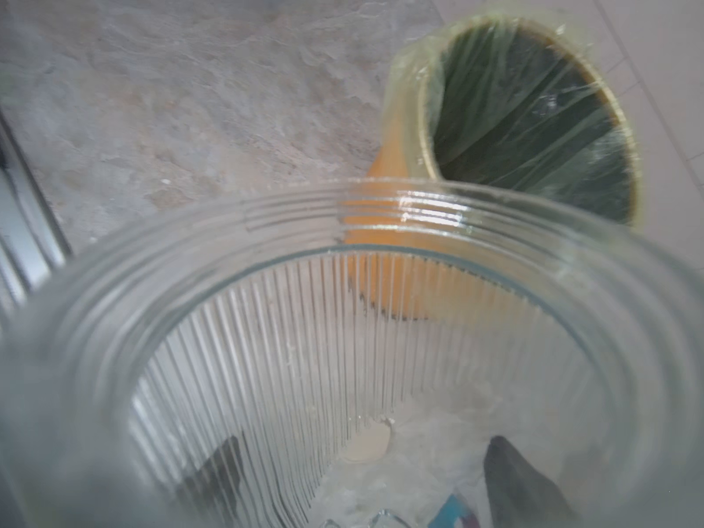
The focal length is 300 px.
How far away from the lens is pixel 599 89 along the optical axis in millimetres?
270

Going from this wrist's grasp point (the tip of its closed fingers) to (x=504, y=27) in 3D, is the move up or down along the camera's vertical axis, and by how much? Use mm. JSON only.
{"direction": "up", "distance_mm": 269}

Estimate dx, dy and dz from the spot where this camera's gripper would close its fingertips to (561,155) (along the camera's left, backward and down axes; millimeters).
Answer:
(-212, -208, -159)

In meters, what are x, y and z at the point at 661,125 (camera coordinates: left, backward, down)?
(-0.438, -0.407, -0.182)

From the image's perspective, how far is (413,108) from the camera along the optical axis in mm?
219

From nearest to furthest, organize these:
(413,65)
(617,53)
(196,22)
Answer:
(413,65), (617,53), (196,22)

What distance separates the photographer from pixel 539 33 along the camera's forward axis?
0.288 meters

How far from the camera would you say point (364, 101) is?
547mm

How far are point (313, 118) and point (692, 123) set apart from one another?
53.7cm

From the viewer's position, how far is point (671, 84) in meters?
0.384

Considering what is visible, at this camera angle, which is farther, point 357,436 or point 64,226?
point 64,226

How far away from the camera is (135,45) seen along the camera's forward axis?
466 millimetres

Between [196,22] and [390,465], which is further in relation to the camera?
[196,22]

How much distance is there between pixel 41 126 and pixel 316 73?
38.8 cm

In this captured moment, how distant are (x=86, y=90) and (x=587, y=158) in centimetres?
62.4

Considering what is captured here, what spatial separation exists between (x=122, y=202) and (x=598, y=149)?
0.554m

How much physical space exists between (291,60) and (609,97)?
466 millimetres

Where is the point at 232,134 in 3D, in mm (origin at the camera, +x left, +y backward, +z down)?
(181, -470, -182)

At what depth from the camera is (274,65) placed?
20.37 inches

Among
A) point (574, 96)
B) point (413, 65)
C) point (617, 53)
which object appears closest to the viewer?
point (413, 65)

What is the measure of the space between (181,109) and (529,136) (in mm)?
473

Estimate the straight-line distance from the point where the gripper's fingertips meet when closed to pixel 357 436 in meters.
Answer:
0.152

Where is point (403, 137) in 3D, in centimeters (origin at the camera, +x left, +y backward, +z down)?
(-4.0, -22.5, -8.8)

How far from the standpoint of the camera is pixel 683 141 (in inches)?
15.55

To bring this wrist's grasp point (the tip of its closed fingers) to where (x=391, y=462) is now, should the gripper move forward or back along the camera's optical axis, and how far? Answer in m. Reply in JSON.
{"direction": "forward", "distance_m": 0.118}

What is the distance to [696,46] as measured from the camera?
13.97 inches
